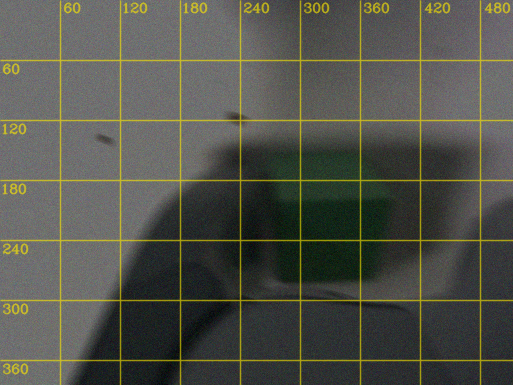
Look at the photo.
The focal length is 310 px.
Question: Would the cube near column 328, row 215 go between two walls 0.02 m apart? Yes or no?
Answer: no

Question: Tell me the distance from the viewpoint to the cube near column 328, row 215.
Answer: Somewhere near 0.111 m.

